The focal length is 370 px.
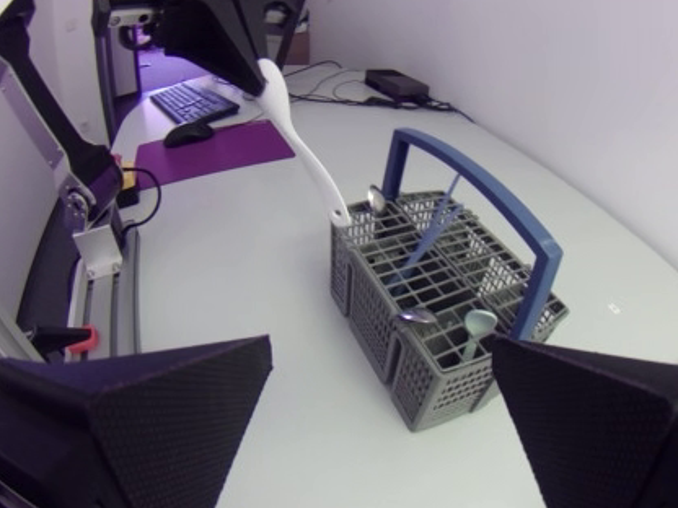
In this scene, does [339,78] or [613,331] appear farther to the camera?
[339,78]

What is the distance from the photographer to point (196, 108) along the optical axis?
952 millimetres

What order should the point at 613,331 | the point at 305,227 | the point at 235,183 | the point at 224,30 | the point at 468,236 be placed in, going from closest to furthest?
the point at 224,30
the point at 468,236
the point at 613,331
the point at 305,227
the point at 235,183

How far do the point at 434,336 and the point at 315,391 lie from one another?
0.501 ft

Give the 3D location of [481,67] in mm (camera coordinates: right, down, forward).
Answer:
(389, -532, 896)

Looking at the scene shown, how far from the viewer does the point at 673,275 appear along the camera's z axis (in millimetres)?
490

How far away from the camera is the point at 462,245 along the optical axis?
14.08 inches

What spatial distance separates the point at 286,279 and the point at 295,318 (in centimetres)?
6.6

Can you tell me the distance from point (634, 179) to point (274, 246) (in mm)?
712

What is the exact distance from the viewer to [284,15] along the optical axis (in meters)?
0.256

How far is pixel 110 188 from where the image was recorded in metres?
0.395

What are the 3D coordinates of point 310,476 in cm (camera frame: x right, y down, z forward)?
(-3.1, 19.7, 28.7)

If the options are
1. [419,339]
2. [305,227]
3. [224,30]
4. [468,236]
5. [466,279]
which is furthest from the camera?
[305,227]

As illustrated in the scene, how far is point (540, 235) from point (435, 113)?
3.028 ft

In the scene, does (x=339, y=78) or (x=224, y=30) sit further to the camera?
(x=339, y=78)

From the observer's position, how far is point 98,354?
0.324 meters

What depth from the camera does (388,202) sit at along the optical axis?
0.398 metres

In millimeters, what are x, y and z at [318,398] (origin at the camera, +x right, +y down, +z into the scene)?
(-23, 143, 351)

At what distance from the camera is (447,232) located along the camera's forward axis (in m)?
0.372

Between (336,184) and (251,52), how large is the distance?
1.567ft

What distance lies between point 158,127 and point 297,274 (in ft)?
2.322

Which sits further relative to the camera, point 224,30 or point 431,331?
point 431,331

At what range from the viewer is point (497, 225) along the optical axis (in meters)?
0.588
